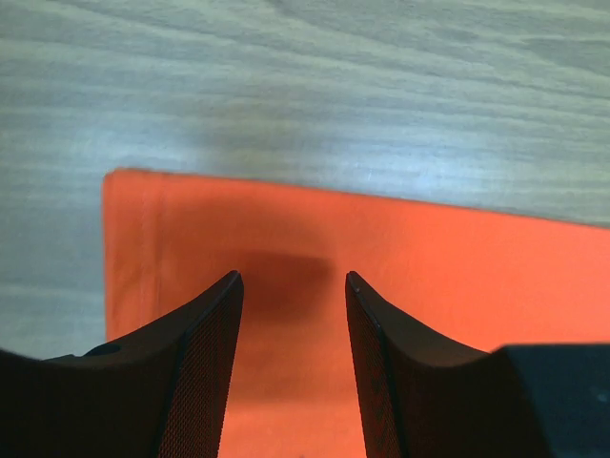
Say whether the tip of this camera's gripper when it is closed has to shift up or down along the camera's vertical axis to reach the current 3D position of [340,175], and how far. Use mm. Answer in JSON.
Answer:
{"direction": "up", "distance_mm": 41}

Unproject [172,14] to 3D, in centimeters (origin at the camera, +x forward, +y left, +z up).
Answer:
(13.4, 4.9, 8.0)

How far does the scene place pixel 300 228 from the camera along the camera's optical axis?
0.156m

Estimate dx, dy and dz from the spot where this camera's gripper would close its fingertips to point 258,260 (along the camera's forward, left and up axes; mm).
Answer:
(6, 15, 6)

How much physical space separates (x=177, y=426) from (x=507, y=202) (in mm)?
167

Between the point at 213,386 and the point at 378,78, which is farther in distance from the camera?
the point at 378,78

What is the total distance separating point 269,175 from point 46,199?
85 mm

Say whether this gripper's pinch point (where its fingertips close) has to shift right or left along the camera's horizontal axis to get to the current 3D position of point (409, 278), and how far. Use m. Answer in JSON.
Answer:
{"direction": "right", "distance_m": 0.052}

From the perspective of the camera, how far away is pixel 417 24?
0.495ft

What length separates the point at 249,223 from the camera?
0.499 feet

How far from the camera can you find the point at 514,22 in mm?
158

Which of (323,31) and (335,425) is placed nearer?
(323,31)

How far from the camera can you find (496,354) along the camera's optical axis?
37 millimetres

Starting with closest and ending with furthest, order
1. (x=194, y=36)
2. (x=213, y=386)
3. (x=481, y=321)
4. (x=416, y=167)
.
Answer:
(x=213, y=386)
(x=194, y=36)
(x=416, y=167)
(x=481, y=321)

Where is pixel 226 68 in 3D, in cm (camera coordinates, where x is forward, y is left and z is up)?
(14.1, 3.1, 6.3)

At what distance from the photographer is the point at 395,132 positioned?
15.9 centimetres

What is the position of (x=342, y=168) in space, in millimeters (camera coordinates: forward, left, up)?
(158, -15, 28)

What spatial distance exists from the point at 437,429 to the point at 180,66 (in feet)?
0.462

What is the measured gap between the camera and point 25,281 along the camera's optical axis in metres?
0.144

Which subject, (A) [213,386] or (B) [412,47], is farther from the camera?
(B) [412,47]

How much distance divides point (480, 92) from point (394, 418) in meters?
0.148

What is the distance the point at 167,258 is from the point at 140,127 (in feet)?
0.167

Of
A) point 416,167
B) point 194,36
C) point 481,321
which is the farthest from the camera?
point 481,321

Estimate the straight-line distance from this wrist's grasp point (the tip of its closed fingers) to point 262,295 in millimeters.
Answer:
20

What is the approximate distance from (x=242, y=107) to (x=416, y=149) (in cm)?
7.6

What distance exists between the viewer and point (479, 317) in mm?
184

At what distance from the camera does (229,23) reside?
0.138m
